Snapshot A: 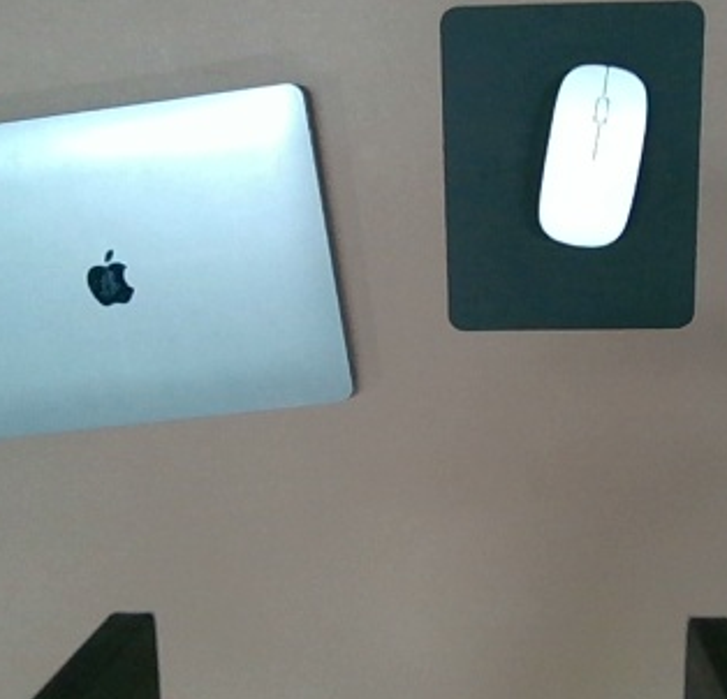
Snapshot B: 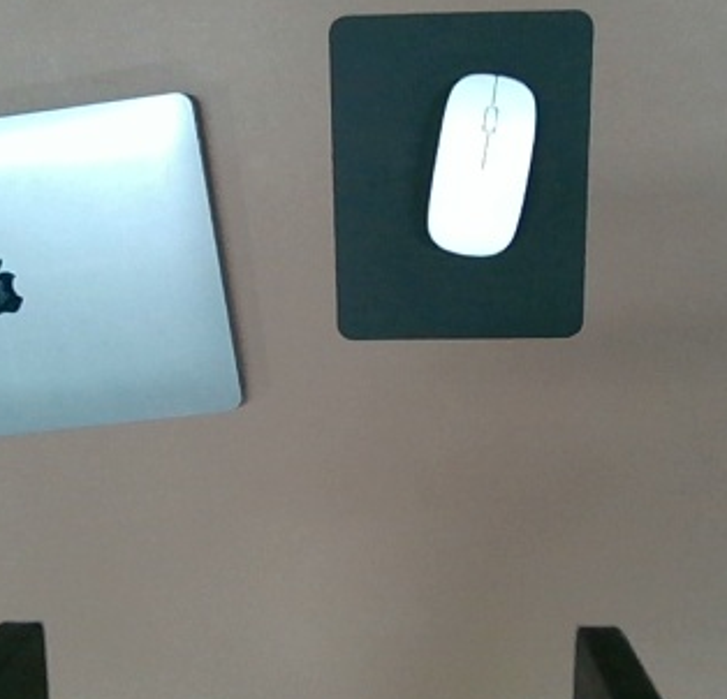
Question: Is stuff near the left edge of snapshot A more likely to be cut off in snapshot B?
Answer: yes

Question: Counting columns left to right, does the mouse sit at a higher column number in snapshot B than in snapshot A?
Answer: no

